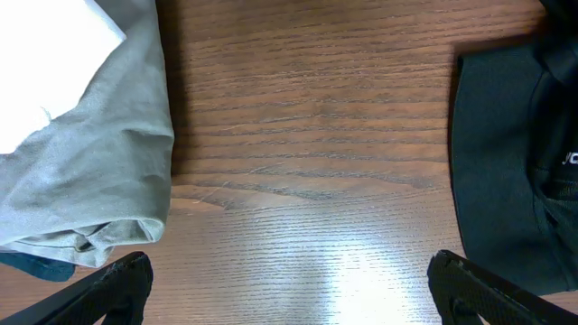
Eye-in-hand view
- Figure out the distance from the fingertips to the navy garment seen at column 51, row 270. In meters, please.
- It's 0.26 meters.
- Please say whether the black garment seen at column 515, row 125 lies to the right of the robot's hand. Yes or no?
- Yes
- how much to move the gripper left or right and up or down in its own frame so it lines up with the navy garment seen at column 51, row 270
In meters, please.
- It's 0.21 meters left and 0.12 meters down.
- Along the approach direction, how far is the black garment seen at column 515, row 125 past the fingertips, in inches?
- 6 inches forward.
